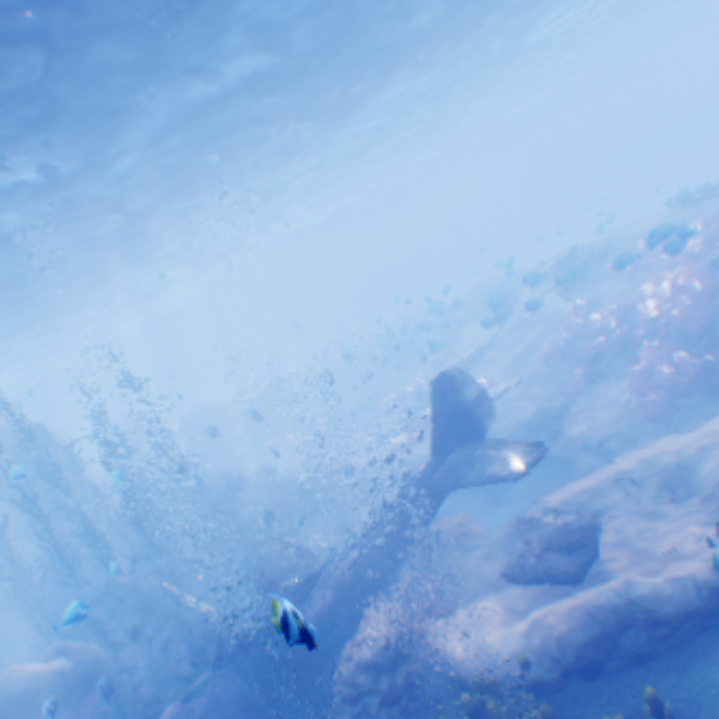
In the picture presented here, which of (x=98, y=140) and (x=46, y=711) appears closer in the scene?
(x=46, y=711)

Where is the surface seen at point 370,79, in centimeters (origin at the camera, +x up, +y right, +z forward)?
(1076, 29, 2839)

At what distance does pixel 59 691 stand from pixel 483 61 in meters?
33.9

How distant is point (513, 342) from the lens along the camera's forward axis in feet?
93.9

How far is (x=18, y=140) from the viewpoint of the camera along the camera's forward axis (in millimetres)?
16470

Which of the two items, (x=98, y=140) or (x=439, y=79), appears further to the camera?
(x=439, y=79)

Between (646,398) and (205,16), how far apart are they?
14.3 metres

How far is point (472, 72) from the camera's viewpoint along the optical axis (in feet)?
125

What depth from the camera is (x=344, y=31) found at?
71.2 feet

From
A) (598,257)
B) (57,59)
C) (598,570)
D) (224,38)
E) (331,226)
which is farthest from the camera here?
(331,226)

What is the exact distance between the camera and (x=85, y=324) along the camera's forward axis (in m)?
50.1

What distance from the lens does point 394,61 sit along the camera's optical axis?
27.9 metres

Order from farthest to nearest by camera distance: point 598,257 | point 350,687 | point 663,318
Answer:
1. point 598,257
2. point 663,318
3. point 350,687

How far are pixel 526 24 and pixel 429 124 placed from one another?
12.8 meters

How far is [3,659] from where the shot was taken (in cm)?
2321

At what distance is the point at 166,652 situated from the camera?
13.9m

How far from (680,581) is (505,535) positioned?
13.2 feet

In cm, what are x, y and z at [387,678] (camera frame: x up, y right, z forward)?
(-453, 38, 947)

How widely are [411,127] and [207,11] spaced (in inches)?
1158

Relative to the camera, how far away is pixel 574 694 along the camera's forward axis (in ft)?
29.3

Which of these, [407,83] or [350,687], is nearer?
[350,687]

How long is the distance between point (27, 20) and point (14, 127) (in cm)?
396

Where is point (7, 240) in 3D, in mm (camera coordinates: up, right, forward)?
(3893, -11763, 22787)
